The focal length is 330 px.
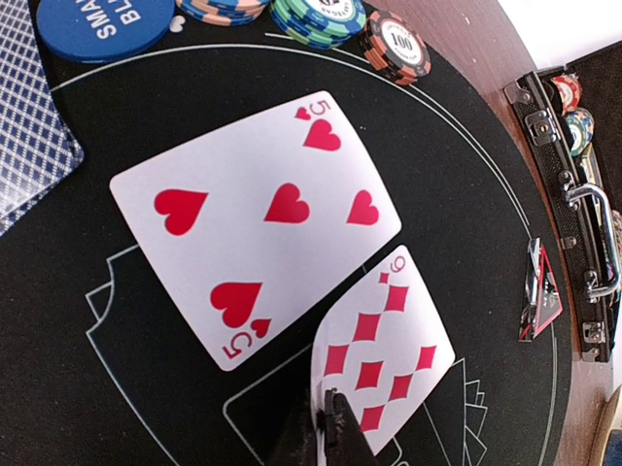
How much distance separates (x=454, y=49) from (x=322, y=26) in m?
0.136

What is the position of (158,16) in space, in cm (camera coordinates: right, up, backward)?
(-5.2, 7.1, -8.5)

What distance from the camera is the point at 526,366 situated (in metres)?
0.173

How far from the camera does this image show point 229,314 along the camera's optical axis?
0.088m

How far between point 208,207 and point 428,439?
13.0 cm

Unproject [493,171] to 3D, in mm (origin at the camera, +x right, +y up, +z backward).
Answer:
(108, 36, -179)

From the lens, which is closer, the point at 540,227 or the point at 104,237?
the point at 104,237

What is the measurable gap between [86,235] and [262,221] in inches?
2.00

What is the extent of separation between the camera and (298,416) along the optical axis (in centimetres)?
7.6

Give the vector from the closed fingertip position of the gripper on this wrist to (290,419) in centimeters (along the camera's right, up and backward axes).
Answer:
(-0.8, 0.6, 1.8)

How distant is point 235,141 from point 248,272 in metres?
0.040

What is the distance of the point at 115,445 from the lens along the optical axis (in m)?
0.064

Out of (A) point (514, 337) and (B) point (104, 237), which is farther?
(A) point (514, 337)

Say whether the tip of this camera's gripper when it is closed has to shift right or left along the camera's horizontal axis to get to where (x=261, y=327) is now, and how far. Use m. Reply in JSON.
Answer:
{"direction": "left", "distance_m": 0.017}

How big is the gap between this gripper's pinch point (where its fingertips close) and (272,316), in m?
0.033

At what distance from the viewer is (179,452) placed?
7.2cm

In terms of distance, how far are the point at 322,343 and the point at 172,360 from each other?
4.6 centimetres

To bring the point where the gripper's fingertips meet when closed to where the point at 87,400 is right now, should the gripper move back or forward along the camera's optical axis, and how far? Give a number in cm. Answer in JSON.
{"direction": "back", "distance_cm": 2.9}

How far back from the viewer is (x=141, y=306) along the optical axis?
0.076 meters

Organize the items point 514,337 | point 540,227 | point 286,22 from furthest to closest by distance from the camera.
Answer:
point 540,227 > point 514,337 > point 286,22

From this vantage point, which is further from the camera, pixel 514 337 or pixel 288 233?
pixel 514 337

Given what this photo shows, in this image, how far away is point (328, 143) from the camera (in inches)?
4.52

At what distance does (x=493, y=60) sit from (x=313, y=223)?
0.247 meters

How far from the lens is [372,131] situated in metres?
0.129

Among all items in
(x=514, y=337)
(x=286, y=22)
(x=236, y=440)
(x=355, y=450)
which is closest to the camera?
(x=355, y=450)

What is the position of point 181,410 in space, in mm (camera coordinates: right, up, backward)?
(-37, -49, -75)

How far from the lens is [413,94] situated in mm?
149
